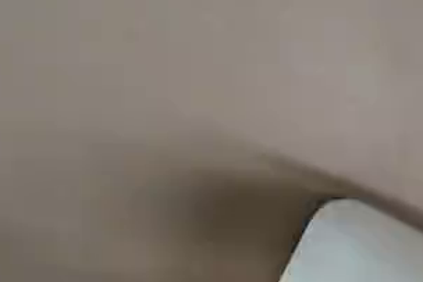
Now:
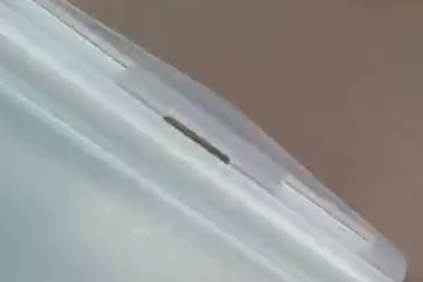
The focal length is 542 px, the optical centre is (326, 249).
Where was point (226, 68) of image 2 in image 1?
out of view
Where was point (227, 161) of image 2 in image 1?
out of view
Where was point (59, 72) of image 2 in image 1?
out of view
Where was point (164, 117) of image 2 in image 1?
out of view
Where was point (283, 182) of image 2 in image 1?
out of view
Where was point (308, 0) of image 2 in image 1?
out of view
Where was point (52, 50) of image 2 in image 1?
out of view
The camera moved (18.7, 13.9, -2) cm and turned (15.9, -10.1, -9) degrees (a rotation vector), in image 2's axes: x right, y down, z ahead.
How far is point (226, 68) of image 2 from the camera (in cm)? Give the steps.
Match in image 1: out of view, so can't triangulate
Depth by eye ≈ 26.9 cm
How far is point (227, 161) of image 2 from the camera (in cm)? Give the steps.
Match in image 1: out of view, so can't triangulate
Depth by eye ≈ 16.9 cm
